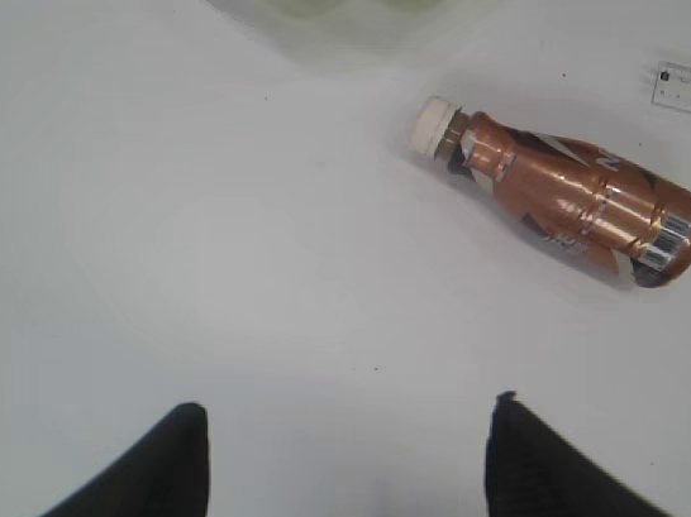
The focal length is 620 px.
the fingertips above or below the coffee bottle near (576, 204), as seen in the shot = Below.
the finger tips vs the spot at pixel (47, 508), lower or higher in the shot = Higher.
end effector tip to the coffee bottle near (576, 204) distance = 25.6 cm.
